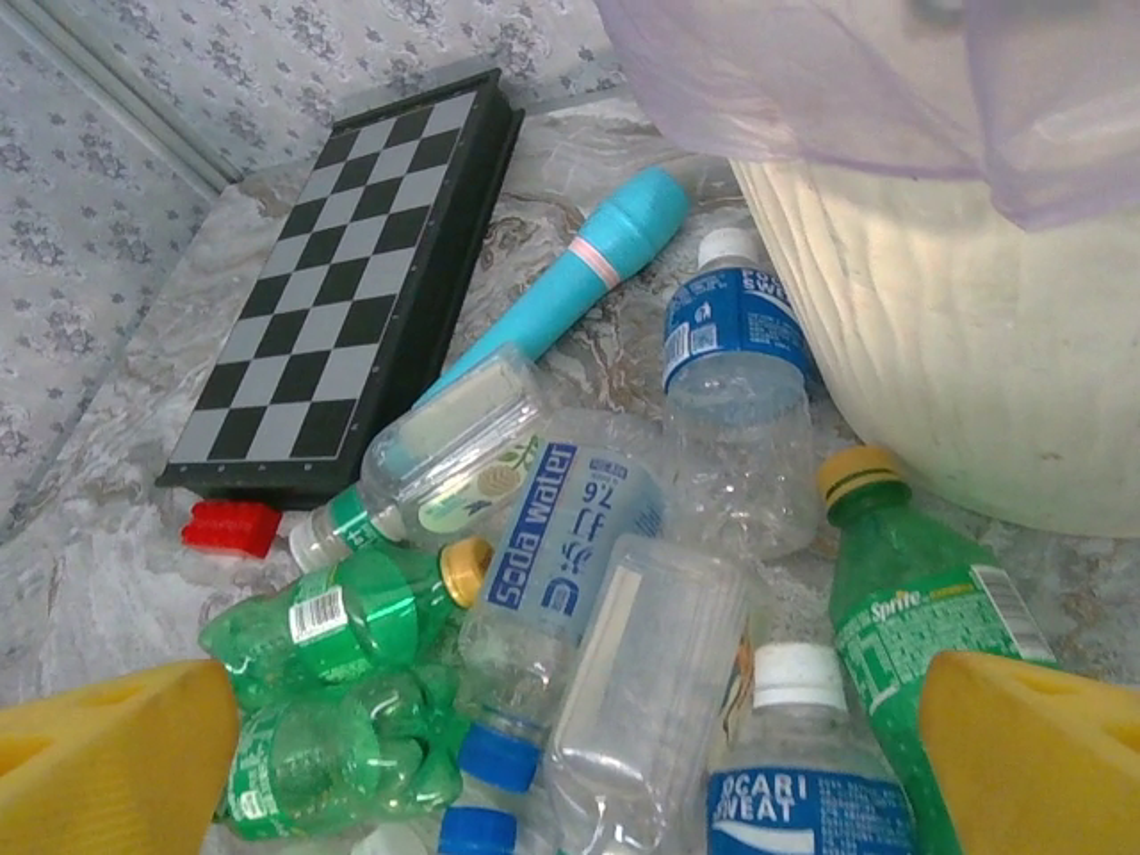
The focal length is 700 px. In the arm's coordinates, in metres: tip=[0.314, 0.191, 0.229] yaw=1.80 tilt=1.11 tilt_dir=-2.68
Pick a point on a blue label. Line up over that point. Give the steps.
Blue label: at (770, 809)
Where the gripper would land: (799, 808)
Offset right in the image ~ -0.008 m
Offset up in the image ~ 0.001 m
Image right, in the arm's axes = (cos(yaw), sin(yaw)) = (cos(1.80), sin(1.80)) = (-0.227, 0.974)
Image up, in the arm's axes = (-sin(yaw), cos(yaw)) = (-0.974, -0.227)
Move = offset right * image right + offset up * image up = -0.008 * (-0.227, 0.974) + 0.001 * (-0.974, -0.227) = (0.001, -0.008) m
Goal = tip + move = (0.314, 0.191) + (0.001, -0.008) = (0.315, 0.183) m
Distance to move = sqrt(0.001**2 + (-0.008)**2) = 0.008 m
Lined up to begin with (within 0.02 m)? 0.008 < 0.02, so yes
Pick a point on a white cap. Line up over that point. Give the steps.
White cap: at (793, 672)
Where the gripper would land: (799, 808)
Offset right in the image ~ 0.003 m
Offset up in the image ~ 0.043 m
Image right, in the arm's axes = (cos(yaw), sin(yaw)) = (cos(1.80), sin(1.80)) = (-0.227, 0.974)
Image up, in the arm's axes = (-sin(yaw), cos(yaw)) = (-0.974, -0.227)
Move = offset right * image right + offset up * image up = 0.003 * (-0.227, 0.974) + 0.043 * (-0.974, -0.227) = (-0.043, -0.007) m
Goal = tip + move = (0.314, 0.191) + (-0.043, -0.007) = (0.271, 0.184) m
Distance to move = sqrt((-0.043)**2 + (-0.007)**2) = 0.044 m
Lined up to begin with (within 0.02 m)? 0.044 >= 0.02, so no
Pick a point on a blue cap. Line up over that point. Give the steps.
Blue cap: at (504, 761)
Where the gripper would land: (799, 808)
Offset right in the image ~ -0.113 m
Offset up in the image ~ 0.026 m
Image right, in the arm's axes = (cos(yaw), sin(yaw)) = (cos(1.80), sin(1.80)) = (-0.227, 0.974)
Image up, in the arm's axes = (-sin(yaw), cos(yaw)) = (-0.974, -0.227)
Move = offset right * image right + offset up * image up = -0.113 * (-0.227, 0.974) + 0.026 * (-0.974, -0.227) = (0.000, -0.116) m
Goal = tip + move = (0.314, 0.191) + (0.000, -0.116) = (0.314, 0.075) m
Distance to move = sqrt(0.000**2 + (-0.116)**2) = 0.116 m
Lined up to begin with (within 0.02 m)? 0.116 >= 0.02, so no
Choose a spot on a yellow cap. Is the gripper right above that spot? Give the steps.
Yellow cap: at (465, 561)
Where the gripper would land: (799, 808)
Offset right in the image ~ -0.131 m
Offset up in the image ~ 0.111 m
Image right, in the arm's axes = (cos(yaw), sin(yaw)) = (cos(1.80), sin(1.80)) = (-0.227, 0.974)
Image up, in the arm's axes = (-sin(yaw), cos(yaw)) = (-0.974, -0.227)
Move = offset right * image right + offset up * image up = -0.131 * (-0.227, 0.974) + 0.111 * (-0.974, -0.227) = (-0.078, -0.153) m
Goal = tip + move = (0.314, 0.191) + (-0.078, -0.153) = (0.236, 0.038) m
Distance to move = sqrt((-0.078)**2 + (-0.153)**2) = 0.172 m
Lined up (within 0.02 m)? 0.172 >= 0.02, so no
